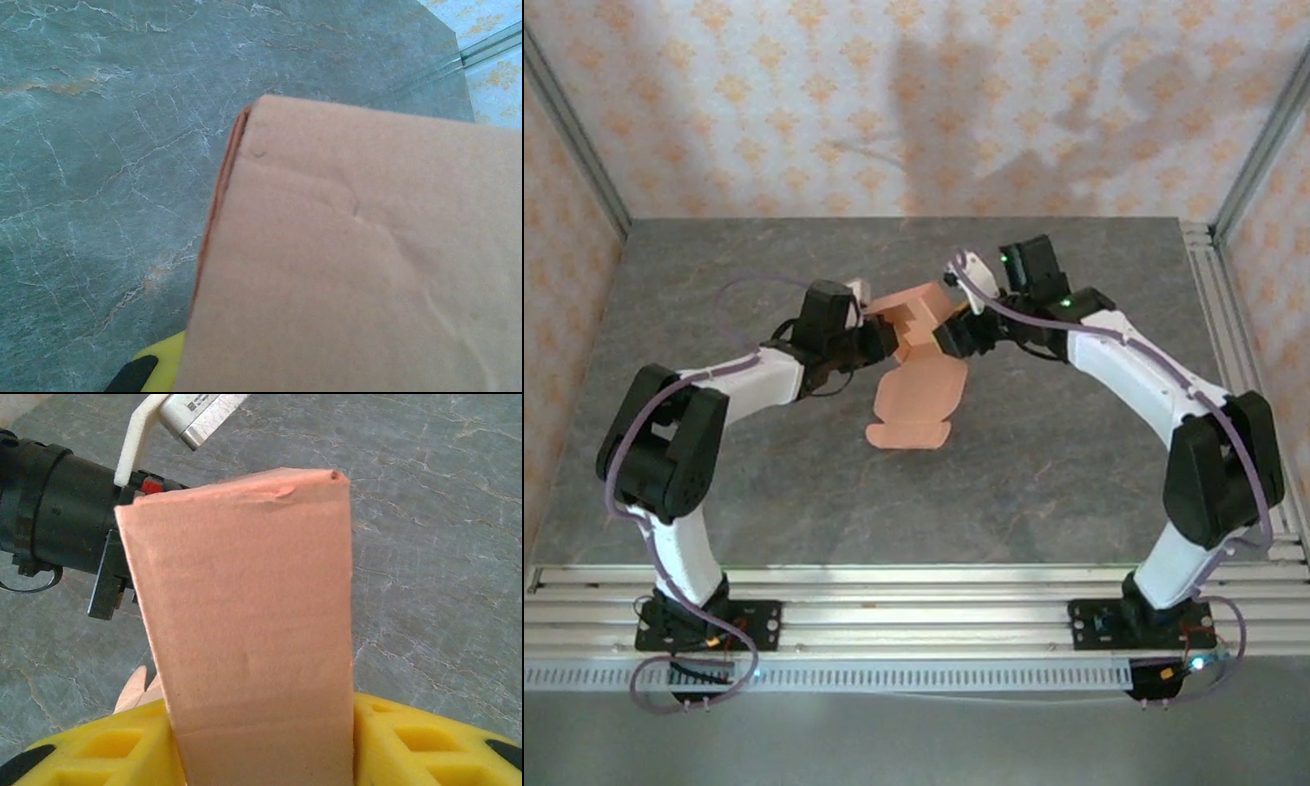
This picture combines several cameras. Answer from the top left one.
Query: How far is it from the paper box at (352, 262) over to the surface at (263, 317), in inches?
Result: ~0.5 in.
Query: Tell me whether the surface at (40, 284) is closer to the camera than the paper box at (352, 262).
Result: Nope.
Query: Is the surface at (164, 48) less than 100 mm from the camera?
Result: Nope.
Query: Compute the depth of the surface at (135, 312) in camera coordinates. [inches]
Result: ~5.9 in.
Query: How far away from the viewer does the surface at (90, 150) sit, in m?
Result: ~0.152 m.
